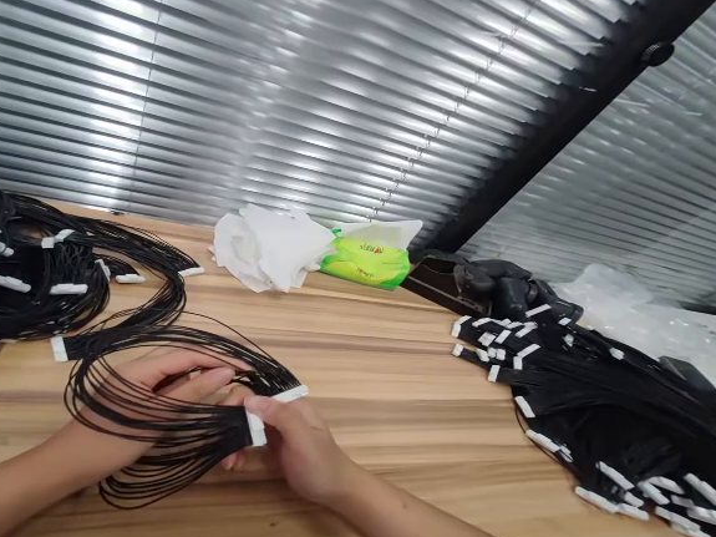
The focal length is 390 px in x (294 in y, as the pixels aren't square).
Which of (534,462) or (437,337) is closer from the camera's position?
(534,462)

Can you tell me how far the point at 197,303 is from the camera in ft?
1.300

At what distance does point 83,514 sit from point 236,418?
0.389ft

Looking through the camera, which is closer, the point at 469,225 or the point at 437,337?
the point at 437,337

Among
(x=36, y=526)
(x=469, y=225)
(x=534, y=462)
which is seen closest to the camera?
(x=36, y=526)

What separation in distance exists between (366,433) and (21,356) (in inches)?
12.00

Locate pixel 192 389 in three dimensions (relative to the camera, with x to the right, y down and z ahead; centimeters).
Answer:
(-10.2, 9.9, 22.3)

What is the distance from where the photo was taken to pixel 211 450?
19.7cm

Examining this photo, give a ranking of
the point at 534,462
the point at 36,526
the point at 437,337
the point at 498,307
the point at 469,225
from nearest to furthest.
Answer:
the point at 36,526 < the point at 534,462 < the point at 437,337 < the point at 498,307 < the point at 469,225

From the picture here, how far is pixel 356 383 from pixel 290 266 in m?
0.197

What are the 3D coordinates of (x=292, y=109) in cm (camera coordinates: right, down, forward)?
(-98.5, -305.8, 590.2)

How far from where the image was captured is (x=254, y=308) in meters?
0.435

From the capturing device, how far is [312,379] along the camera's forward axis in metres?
0.380

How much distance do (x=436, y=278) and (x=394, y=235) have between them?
4.72 inches

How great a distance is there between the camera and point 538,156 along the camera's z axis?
656mm

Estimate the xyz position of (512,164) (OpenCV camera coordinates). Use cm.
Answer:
(23.3, -21.1, 68.3)

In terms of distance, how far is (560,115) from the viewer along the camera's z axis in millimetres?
629

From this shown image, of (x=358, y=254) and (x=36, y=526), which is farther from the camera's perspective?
(x=358, y=254)

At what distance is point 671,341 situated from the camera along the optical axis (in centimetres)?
85.1

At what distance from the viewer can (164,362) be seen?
0.745 ft

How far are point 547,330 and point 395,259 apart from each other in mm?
242

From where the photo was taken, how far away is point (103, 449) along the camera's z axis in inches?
7.57

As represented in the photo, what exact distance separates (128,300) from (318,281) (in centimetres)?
26.2
